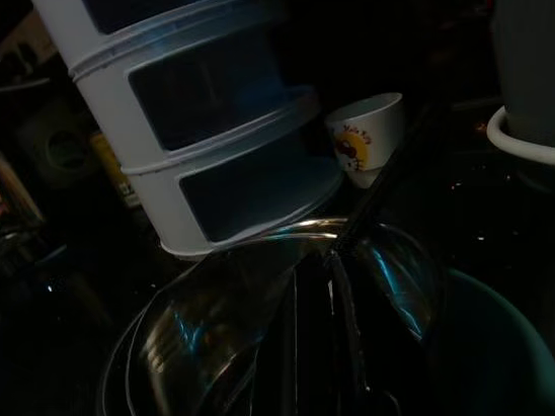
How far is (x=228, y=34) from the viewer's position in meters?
0.363

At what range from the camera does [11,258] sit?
26.34 inches

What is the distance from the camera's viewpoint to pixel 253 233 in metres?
0.397

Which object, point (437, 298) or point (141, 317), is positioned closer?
point (437, 298)

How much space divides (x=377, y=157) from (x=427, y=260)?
0.281 m

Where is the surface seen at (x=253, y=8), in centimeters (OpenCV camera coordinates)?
(-2.1, -17.9, 36.5)

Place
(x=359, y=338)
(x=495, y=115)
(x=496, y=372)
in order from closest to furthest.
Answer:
(x=359, y=338), (x=496, y=372), (x=495, y=115)

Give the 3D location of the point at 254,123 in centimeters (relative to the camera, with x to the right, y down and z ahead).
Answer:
(-2.1, -7.8, 38.0)

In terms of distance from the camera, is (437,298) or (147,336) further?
(147,336)

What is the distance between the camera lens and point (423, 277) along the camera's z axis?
5.60 inches

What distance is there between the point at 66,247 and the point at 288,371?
2.327 ft

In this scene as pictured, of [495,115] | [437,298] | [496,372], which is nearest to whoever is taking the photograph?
[437,298]

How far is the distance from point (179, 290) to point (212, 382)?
4.7cm

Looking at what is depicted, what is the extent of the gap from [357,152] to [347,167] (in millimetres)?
26

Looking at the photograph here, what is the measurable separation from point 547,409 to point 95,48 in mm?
385

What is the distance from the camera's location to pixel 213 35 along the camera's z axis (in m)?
0.356

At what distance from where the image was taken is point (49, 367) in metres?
0.352

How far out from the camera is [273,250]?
0.700ft

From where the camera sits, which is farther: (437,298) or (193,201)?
(193,201)

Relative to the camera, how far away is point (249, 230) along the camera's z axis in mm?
407

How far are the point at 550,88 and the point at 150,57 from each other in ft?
0.999

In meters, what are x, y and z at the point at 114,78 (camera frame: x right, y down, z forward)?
(-0.140, -0.112, 0.355)

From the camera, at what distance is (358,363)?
69 mm
